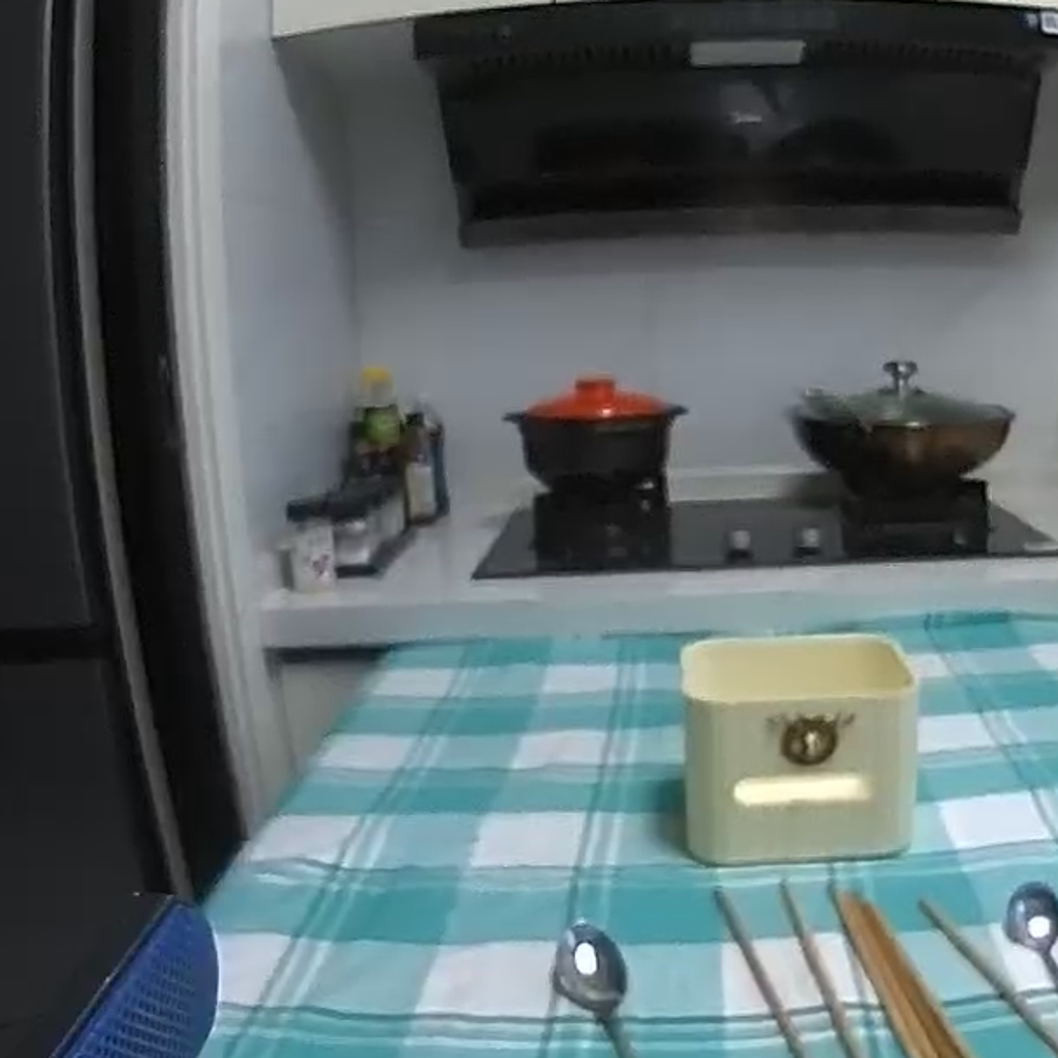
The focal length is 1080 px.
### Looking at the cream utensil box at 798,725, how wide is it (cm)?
15.4 cm.

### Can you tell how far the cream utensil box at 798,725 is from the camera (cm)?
69.5 cm.

